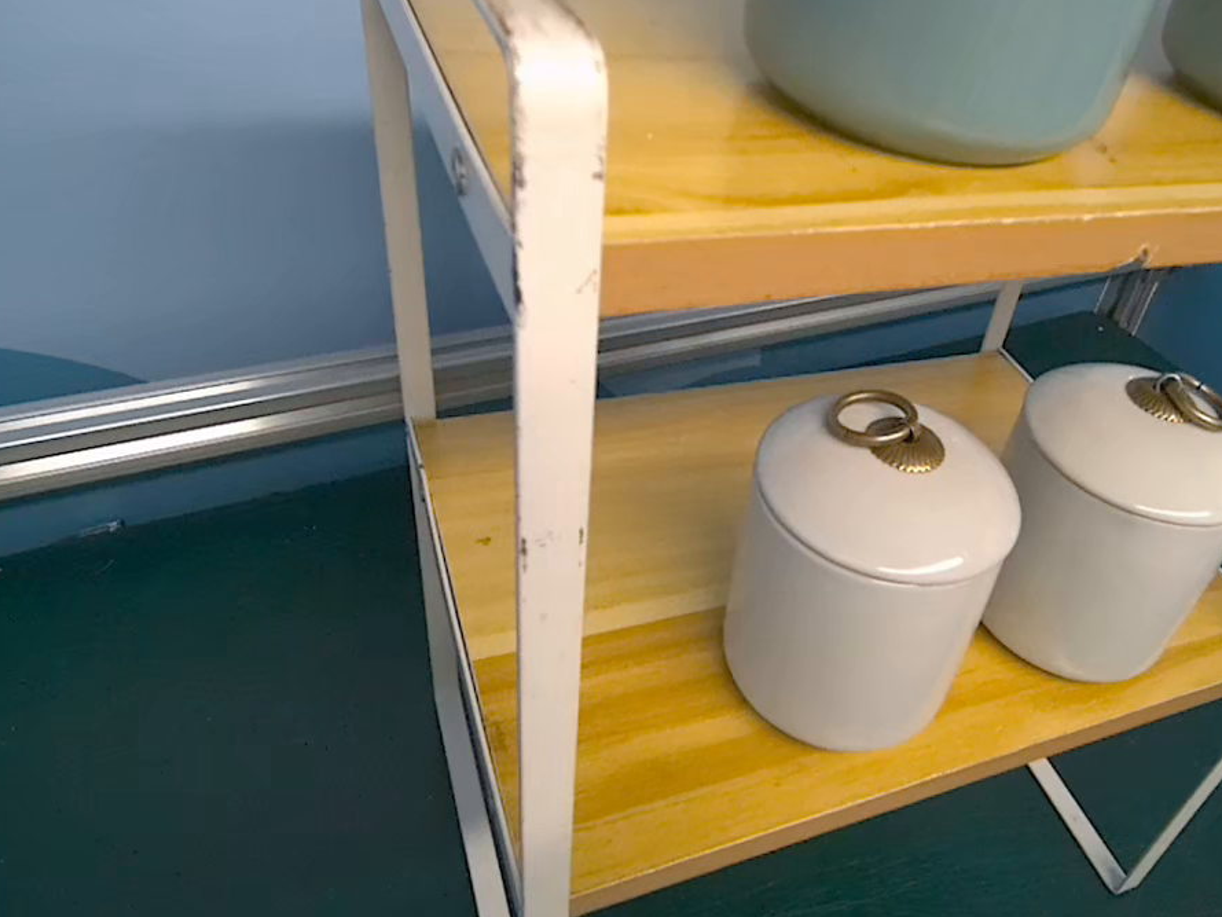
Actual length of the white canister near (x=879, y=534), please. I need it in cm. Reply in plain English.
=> That's around 9.5 cm.
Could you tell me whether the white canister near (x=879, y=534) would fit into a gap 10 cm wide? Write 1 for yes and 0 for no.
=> 1
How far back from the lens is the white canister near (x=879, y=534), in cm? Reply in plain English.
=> The white canister near (x=879, y=534) sits about 23.1 cm away.
